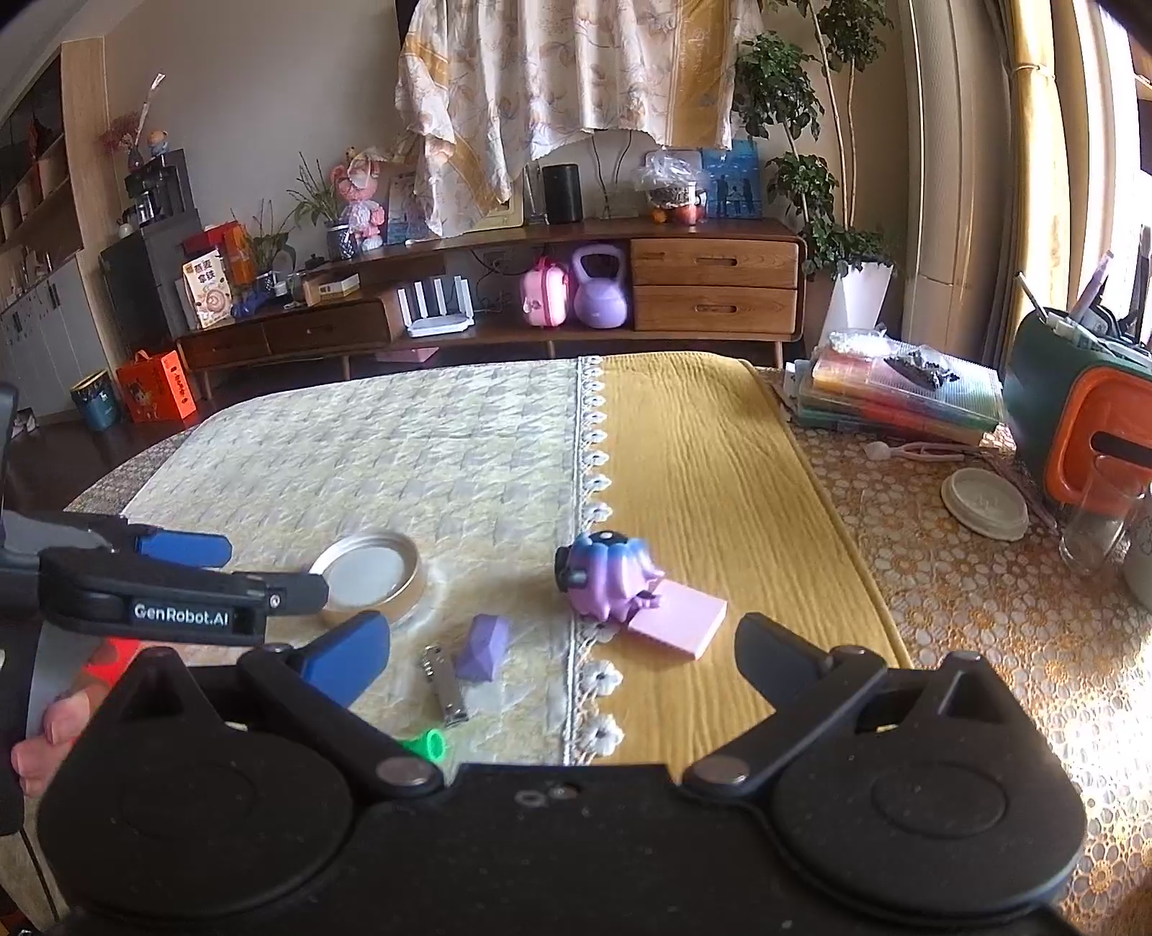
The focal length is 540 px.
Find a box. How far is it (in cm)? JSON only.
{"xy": [153, 384], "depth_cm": 185.5}
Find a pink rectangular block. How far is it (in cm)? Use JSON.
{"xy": [685, 622], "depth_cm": 27.4}
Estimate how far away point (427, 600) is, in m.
0.320
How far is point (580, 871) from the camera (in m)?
0.042
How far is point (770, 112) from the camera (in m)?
1.203
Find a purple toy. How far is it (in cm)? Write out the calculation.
Position in the image: (605, 573)
Edge pixels: (569, 601), (648, 552)
Apparent span = √((648 − 569)² + (601 − 552)²) = 93 px
Actual span ≈ 4.9 cm
Distance = focal length × actual span ÷ apparent span = 540 × 4.9 ÷ 93 = 28.5 cm
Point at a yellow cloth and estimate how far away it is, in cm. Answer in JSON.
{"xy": [710, 476], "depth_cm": 39.8}
